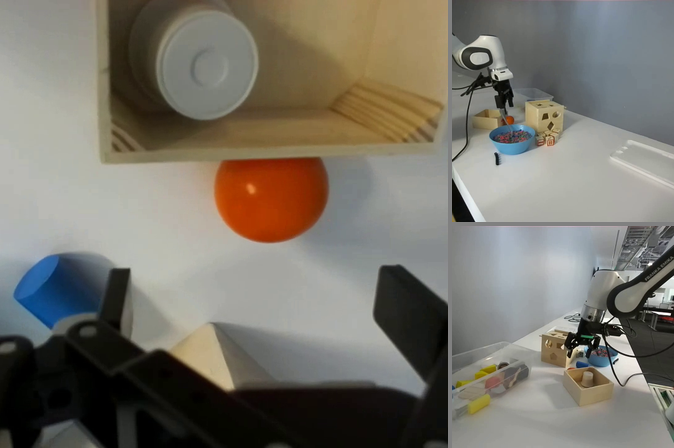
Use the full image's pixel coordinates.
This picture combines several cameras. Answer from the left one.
Estimate the real-world distance between the upturned cup near 209,66 and the ball near 270,202. Use cm.
=> 6.7
In this picture, how far from the camera is the box near 299,128 (cm)?
=> 19.0
Say the depth of the upturned cup near 209,66. Use cm.
=> 15.4
Tell me how far into the scene the ball near 270,202 sits, measured from the camera. Use cm.
=> 19.8
Of the spot at pixel 51,381 and the spot at pixel 154,166, which has the smaller depth?
=> spot at pixel 51,381
i need the depth for the spot at pixel 149,197
Use cm.
=> 23.1
What distance is the spot at pixel 46,197 from the camera at (cm)?
=> 21.7
